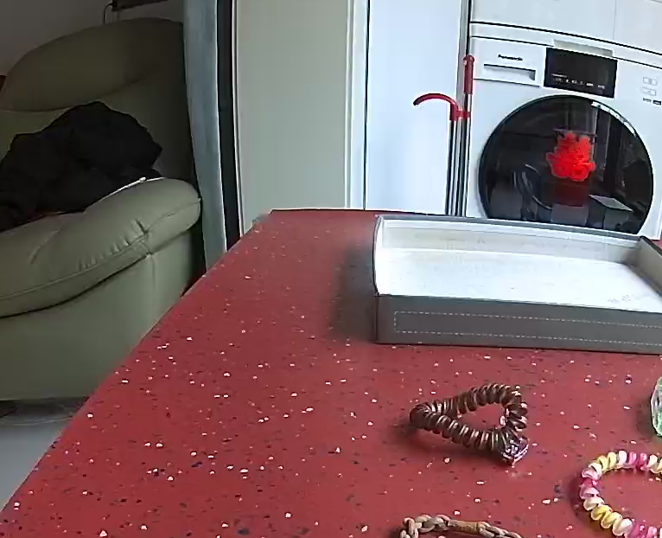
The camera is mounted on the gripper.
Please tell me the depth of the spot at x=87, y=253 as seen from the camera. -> The depth is 97.2 cm.
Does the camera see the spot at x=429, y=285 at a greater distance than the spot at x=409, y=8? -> no
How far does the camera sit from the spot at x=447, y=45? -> The spot at x=447, y=45 sits about 133.2 cm away.
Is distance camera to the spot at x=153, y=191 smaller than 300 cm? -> yes
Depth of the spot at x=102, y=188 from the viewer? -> Maybe 120.8 cm.
